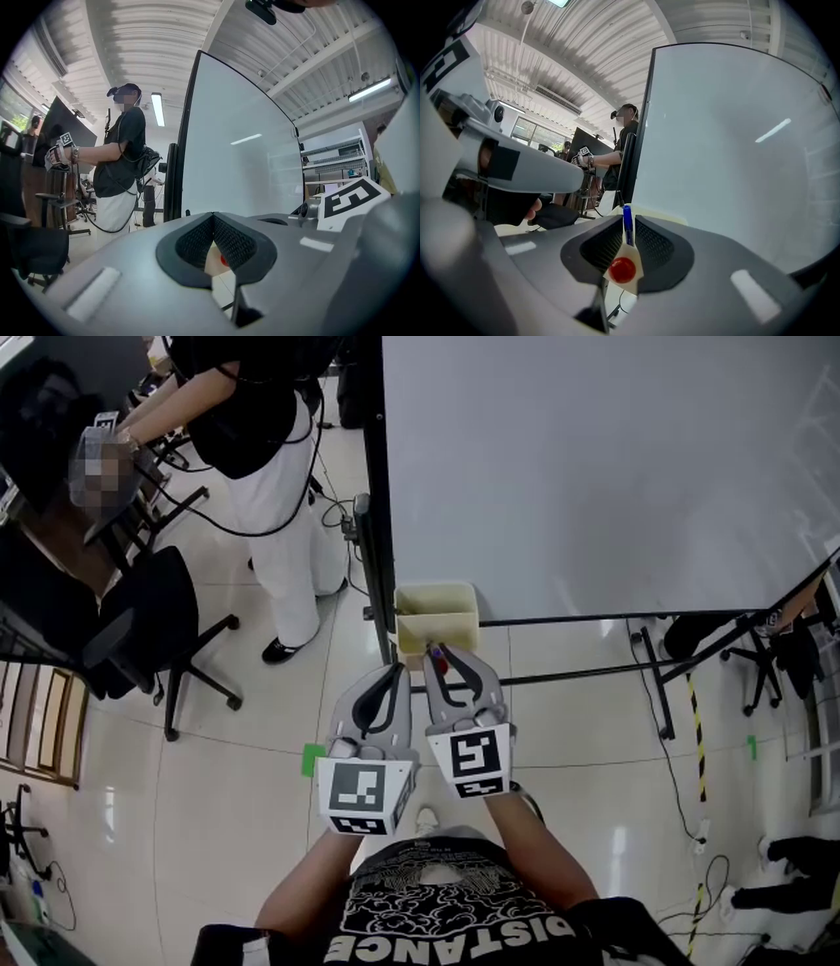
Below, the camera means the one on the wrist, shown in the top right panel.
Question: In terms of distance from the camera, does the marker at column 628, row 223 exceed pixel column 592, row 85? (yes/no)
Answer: no

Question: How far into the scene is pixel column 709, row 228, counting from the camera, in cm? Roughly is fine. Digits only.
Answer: 14

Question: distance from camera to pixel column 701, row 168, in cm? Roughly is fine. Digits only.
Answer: 18

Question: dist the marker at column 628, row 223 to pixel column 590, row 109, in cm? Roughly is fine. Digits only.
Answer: 330

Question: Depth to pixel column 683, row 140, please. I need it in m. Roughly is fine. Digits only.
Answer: 0.20

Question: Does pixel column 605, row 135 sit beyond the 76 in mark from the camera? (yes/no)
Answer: yes

